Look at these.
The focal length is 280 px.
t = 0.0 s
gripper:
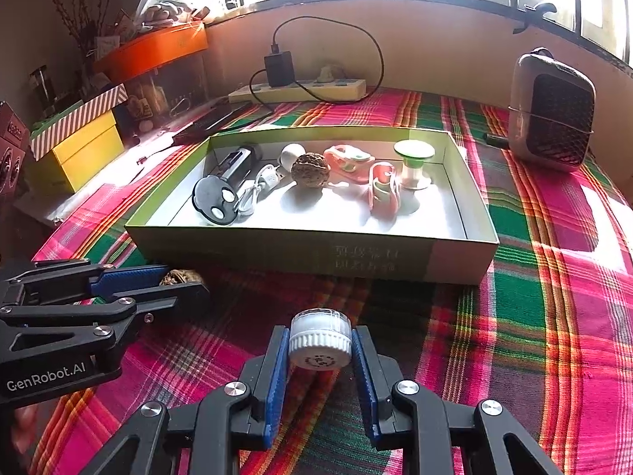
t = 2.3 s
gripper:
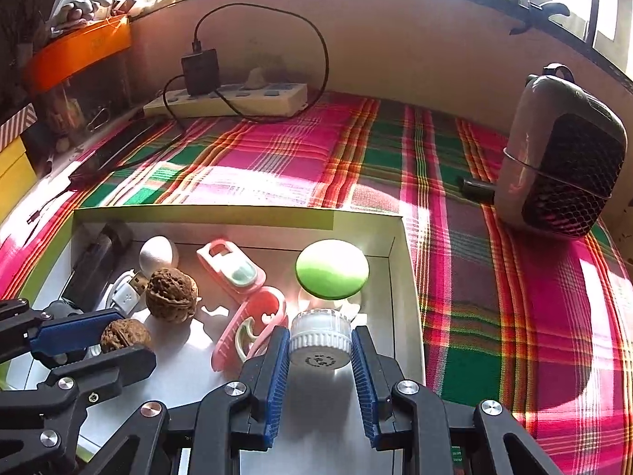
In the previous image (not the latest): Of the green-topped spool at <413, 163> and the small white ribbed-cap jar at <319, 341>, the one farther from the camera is the green-topped spool.
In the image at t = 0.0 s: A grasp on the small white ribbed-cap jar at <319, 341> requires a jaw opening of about 2.5 cm.
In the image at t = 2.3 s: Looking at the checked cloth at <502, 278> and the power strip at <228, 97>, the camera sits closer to the checked cloth.
